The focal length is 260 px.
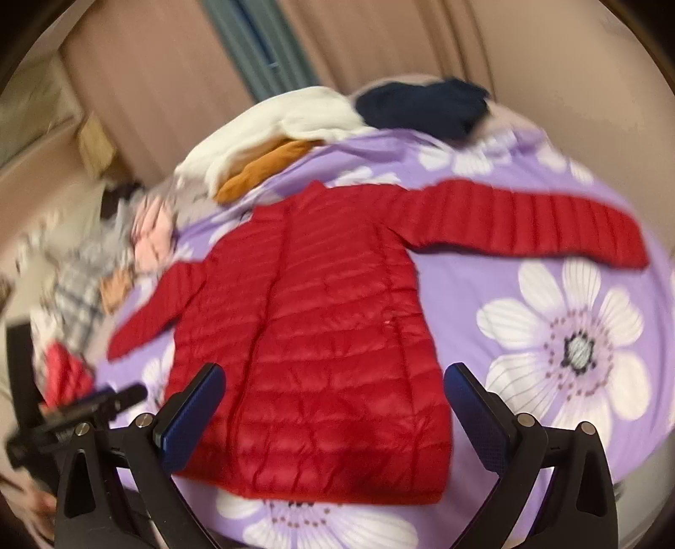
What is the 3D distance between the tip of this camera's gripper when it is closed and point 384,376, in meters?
0.107

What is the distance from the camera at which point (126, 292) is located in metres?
0.620

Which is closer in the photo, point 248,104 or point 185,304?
point 185,304

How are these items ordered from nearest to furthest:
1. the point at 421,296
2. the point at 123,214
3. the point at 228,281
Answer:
the point at 421,296 → the point at 228,281 → the point at 123,214

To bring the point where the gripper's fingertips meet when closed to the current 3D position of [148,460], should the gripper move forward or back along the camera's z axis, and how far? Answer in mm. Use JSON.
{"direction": "back", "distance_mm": 85}

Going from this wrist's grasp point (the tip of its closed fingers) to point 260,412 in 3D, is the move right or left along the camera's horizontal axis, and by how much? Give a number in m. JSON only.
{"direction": "left", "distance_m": 0.073}

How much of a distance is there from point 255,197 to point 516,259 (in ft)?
1.672

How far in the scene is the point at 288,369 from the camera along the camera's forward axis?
244 millimetres

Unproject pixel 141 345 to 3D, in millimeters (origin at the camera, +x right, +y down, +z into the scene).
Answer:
(-427, 132, 437)

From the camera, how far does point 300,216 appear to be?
1.467 ft

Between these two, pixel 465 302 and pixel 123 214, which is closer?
pixel 465 302

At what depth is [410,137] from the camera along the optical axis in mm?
458

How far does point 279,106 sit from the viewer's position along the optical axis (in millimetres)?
482

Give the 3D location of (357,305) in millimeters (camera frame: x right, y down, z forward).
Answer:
(19, 22, 278)

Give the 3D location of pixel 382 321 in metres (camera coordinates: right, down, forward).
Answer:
(0.043, 0.037, 0.257)

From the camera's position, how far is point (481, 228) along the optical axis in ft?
0.892

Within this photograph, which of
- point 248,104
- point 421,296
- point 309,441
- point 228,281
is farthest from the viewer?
point 248,104

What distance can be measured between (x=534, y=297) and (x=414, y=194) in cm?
21.8

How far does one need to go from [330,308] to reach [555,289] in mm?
251

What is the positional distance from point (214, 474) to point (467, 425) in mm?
228

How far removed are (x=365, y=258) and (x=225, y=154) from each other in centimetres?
41.8

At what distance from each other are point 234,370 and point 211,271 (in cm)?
23.9

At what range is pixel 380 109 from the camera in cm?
44.7

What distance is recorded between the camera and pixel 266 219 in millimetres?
474

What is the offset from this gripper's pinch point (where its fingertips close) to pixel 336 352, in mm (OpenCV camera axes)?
(-4, 30, 119)

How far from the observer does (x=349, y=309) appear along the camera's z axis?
0.277 metres

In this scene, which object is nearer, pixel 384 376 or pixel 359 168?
pixel 384 376
